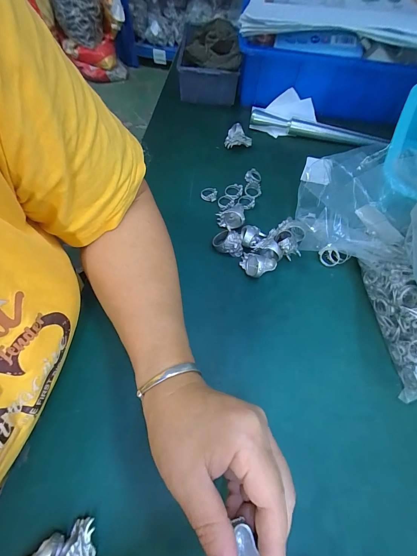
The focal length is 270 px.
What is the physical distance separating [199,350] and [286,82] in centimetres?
39.4

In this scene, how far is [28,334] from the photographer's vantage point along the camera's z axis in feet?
0.604

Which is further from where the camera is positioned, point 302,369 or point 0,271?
point 302,369

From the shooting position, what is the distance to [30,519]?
0.672ft

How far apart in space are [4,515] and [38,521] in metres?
0.026

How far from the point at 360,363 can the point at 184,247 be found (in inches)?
8.81

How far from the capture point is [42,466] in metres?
0.221

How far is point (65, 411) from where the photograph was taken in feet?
0.782

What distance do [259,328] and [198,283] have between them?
0.082 m

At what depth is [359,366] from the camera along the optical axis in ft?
0.882

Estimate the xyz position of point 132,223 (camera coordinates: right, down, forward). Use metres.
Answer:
(-0.068, -0.049, 0.242)

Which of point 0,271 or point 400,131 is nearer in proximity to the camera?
point 0,271

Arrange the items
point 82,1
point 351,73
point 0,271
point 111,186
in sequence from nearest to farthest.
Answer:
point 0,271, point 111,186, point 351,73, point 82,1

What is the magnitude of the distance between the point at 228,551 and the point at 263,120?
47.7cm

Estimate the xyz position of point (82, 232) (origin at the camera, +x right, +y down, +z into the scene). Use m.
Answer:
(-0.102, -0.037, 0.217)

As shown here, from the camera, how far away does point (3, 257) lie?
0.506 ft

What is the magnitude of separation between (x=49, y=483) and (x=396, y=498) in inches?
11.17

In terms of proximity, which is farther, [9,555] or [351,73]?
[351,73]

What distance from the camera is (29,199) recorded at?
0.170 m

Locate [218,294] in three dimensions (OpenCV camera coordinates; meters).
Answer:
(0.011, 0.018, 0.298)

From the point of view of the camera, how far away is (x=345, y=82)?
15.44 inches

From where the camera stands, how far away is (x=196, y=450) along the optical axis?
155mm

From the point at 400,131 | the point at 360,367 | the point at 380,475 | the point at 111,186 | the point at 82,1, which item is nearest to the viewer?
the point at 111,186
